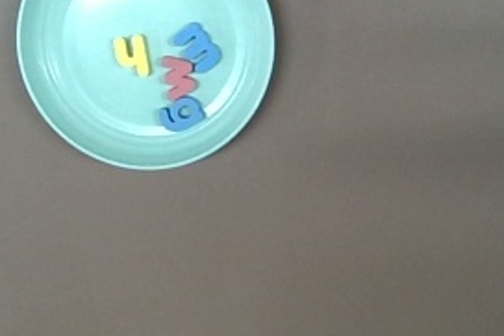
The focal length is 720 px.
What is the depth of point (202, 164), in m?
0.597
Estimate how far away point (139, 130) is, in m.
0.584
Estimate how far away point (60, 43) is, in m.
0.572
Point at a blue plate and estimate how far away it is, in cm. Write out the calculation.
Location: (145, 26)
Opposite edges: (17, 40), (273, 40)
Apparent size = 273 − 17 = 256 px
Real size ≈ 19.9 cm
Depth = focal length × real size / apparent size = 720 × 19.9 / 256 = 56.0 cm
